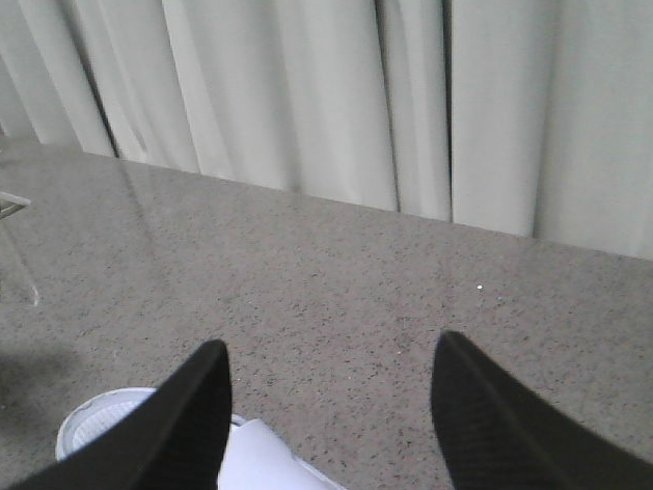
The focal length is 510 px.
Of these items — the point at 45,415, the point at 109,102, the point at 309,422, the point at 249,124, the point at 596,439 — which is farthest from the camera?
the point at 109,102

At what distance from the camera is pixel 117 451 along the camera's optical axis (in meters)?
0.074

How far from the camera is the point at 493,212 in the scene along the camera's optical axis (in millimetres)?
591

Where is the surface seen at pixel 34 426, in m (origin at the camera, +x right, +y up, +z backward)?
(-0.255, -0.158, -0.453)

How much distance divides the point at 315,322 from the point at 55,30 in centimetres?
75.0

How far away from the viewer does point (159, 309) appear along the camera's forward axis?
56.9cm

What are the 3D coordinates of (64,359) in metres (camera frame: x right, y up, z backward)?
(-0.264, -0.115, -0.522)

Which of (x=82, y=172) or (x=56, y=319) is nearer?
(x=56, y=319)

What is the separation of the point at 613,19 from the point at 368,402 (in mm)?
397

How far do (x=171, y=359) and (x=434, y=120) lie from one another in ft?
1.235

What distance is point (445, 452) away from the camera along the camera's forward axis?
0.353ft

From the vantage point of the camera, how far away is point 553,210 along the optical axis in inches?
22.61

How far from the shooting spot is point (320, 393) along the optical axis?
43.7 centimetres

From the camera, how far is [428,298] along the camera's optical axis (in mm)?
520

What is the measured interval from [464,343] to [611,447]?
0.038 m

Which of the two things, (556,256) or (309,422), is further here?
(556,256)

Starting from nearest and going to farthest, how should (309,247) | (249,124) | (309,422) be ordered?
(309,422) < (309,247) < (249,124)

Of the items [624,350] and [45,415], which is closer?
[624,350]

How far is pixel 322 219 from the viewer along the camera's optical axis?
687 mm

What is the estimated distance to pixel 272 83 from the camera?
685mm

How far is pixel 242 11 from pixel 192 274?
0.332 metres

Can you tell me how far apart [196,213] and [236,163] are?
108 millimetres

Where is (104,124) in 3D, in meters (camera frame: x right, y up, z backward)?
(-0.433, 0.236, -0.998)
